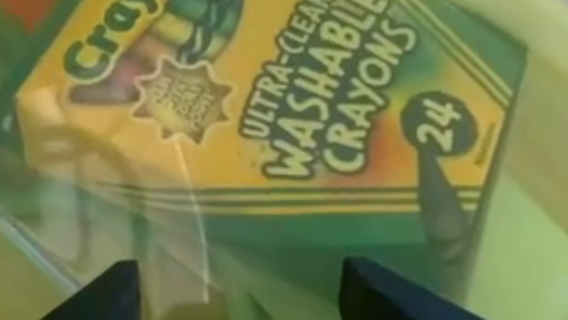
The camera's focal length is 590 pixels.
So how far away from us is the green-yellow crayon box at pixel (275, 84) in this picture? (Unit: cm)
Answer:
Maybe 17.3 cm.
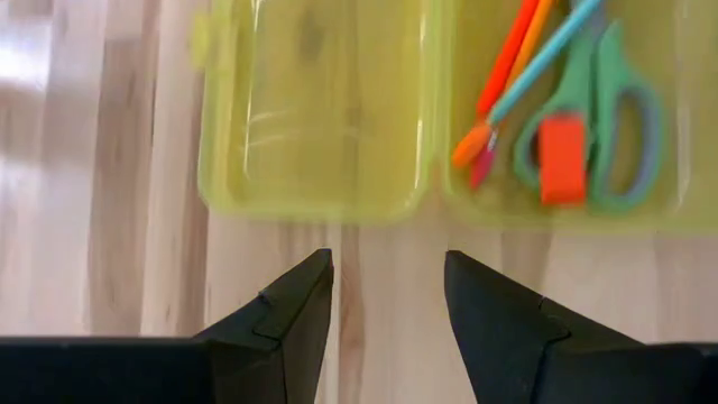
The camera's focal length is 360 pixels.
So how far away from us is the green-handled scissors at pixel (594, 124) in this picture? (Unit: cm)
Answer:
Maybe 19.4 cm.
